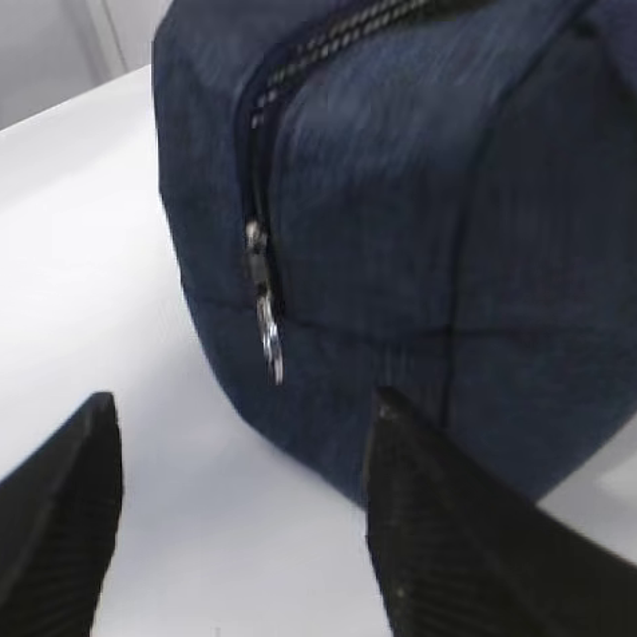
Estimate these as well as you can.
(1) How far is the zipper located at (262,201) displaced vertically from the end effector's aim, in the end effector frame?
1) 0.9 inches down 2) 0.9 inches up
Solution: 2
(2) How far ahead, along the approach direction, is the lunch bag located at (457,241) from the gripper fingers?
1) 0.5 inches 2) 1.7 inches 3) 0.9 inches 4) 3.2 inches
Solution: 2
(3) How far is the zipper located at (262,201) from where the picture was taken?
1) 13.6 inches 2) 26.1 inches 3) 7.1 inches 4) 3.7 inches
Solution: 3
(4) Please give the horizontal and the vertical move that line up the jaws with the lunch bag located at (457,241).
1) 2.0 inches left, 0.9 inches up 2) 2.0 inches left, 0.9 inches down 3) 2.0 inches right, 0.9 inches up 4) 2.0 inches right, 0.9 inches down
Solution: 3
